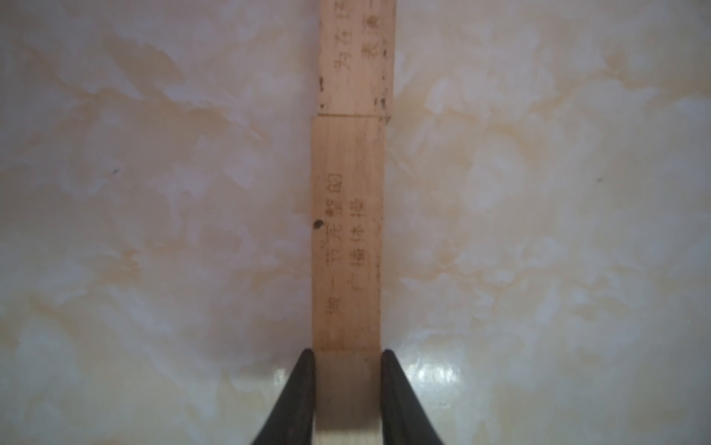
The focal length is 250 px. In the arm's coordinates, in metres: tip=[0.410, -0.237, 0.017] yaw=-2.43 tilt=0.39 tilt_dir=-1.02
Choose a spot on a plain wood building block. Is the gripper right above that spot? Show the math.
Plain wood building block: pixel (346, 231)
Where the gripper would land: (348, 361)
Offset right in the picture: about -0.001 m
Offset up in the picture: about 0.049 m
Picture right, in the arm's axes = (cos(yaw), sin(yaw)) = (cos(-2.43), sin(-2.43)) = (-0.757, -0.653)
Picture up, in the arm's axes = (-sin(yaw), cos(yaw)) = (0.653, -0.757)
Move = offset right * picture right + offset up * picture up = -0.001 * (-0.757, -0.653) + 0.049 * (0.653, -0.757) = (0.033, -0.036) m
New position = tip + move = (0.410, -0.237) + (0.033, -0.036) = (0.443, -0.273) m
Distance to move = sqrt(0.033^2 + (-0.036)^2) = 0.049 m
Lined up (within 0.02 m)? 0.049 >= 0.02, so no
